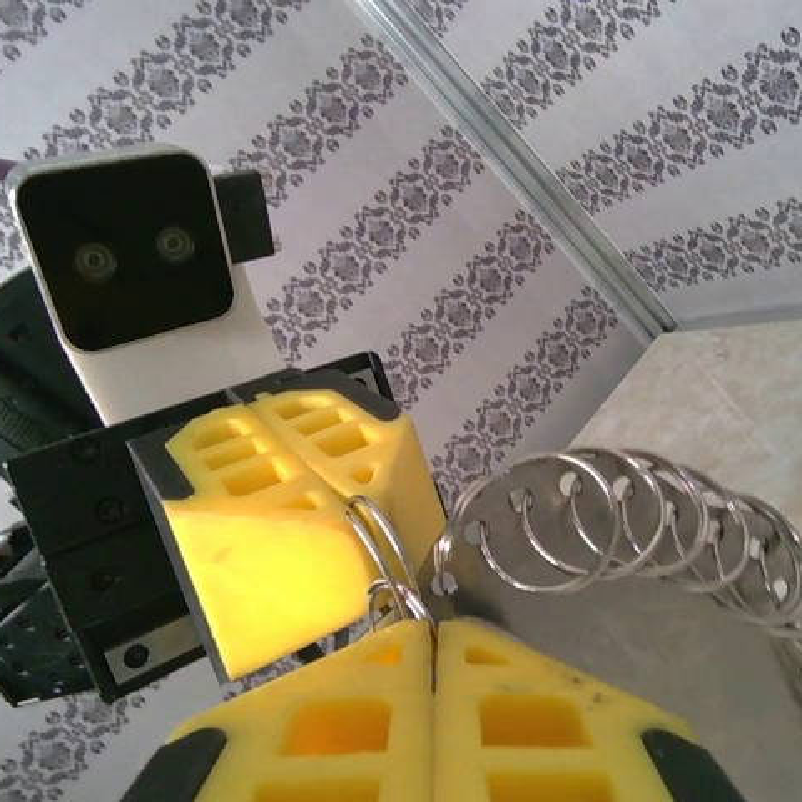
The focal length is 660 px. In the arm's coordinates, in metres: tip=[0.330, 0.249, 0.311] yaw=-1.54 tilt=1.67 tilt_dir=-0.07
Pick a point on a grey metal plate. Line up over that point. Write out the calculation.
Grey metal plate: pixel (650, 660)
Spot straight below the gripper: below the picture
Gap right in the picture ~ 0.017 m
Gap up in the picture ~ 0.015 m
Picture right, in the arm's axes = (cos(yaw), sin(yaw)) = (cos(-1.54), sin(-1.54)) = (0.031, -1.000)
Picture up, in the arm's axes = (-sin(yaw), cos(yaw)) = (1.000, 0.031)
Move = gap right * picture right + gap up * picture up = 0.017 * (0.031, -1.000) + 0.015 * (1.000, 0.031) = (0.016, -0.017) m
New position = tip + move = (0.330, 0.249) + (0.016, -0.017) = (0.346, 0.232) m
Length of the move = sqrt(0.016**2 + (-0.017)**2) = 0.023 m
Already lined up (within 0.02 m)? 0.023 >= 0.02, so no
